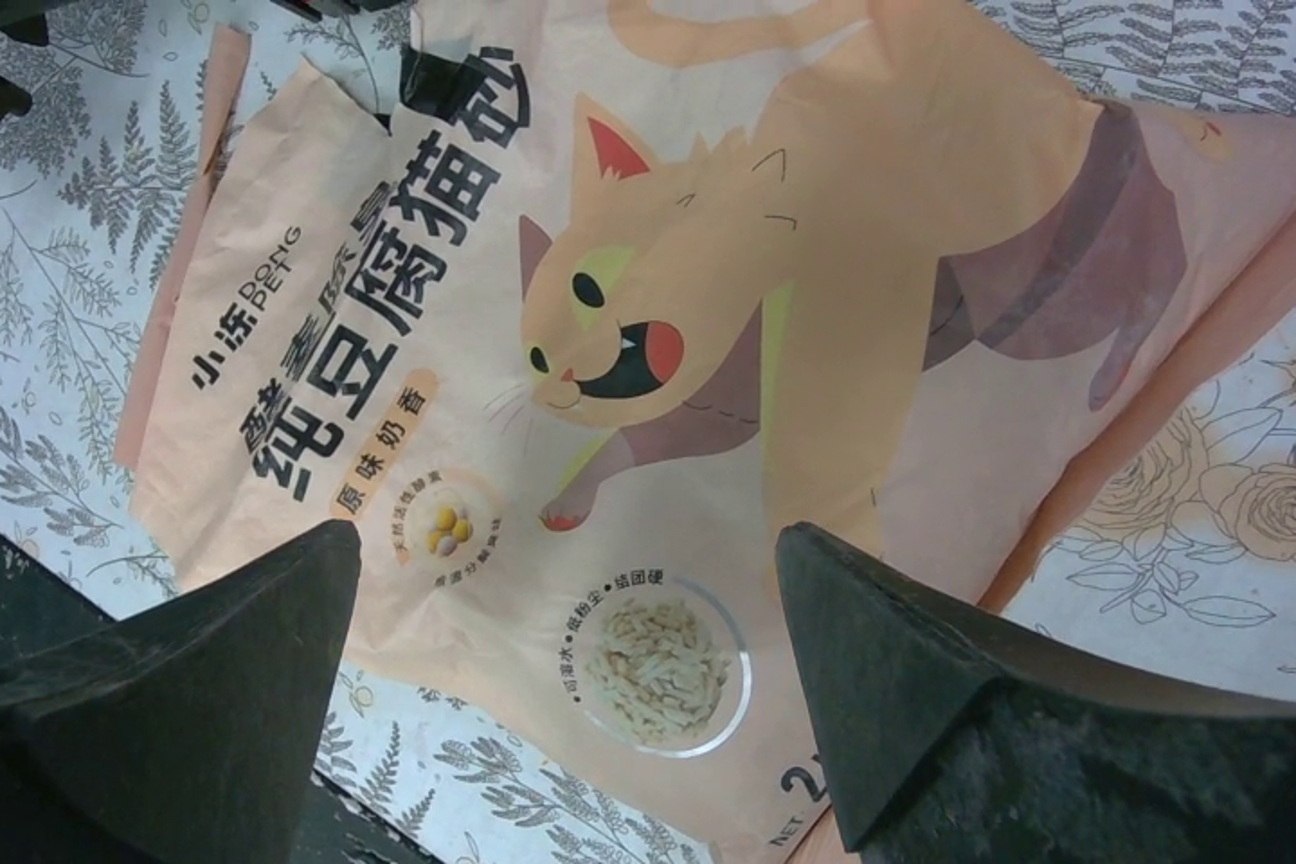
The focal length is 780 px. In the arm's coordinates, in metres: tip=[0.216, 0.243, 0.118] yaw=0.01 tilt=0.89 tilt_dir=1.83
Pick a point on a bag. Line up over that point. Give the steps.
Bag: at (762, 278)
Spot straight below the gripper: (638, 504)
Error right in the image ≈ 0.033 m
Error up in the image ≈ 0.059 m
Image right, in the arm's axes = (cos(yaw), sin(yaw)) = (cos(0.01), sin(0.01)) = (1.000, 0.010)
Image up, in the arm's axes = (-sin(yaw), cos(yaw)) = (-0.010, 1.000)
Move = error right × image right + error up × image up = 0.033 × (1.000, 0.010) + 0.059 × (-0.010, 1.000) = (0.032, 0.059) m
New position = tip + move = (0.216, 0.243) + (0.032, 0.059) = (0.248, 0.302) m
Length of the move = √(0.032² + 0.059²) = 0.067 m
Already lined up (within 0.02 m)? 0.067 ≥ 0.02, so no
